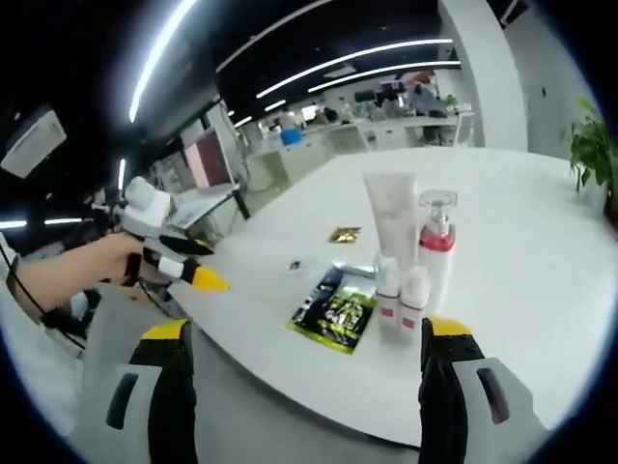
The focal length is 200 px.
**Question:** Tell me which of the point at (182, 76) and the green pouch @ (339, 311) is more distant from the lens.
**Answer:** point at (182, 76)

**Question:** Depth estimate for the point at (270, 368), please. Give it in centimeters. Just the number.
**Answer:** 23.5

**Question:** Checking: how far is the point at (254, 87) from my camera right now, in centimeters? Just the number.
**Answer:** 366.8

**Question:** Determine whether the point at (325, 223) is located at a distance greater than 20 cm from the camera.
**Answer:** yes

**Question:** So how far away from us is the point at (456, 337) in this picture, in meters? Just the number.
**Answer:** 0.068

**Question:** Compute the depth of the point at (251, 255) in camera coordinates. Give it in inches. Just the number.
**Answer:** 20.5

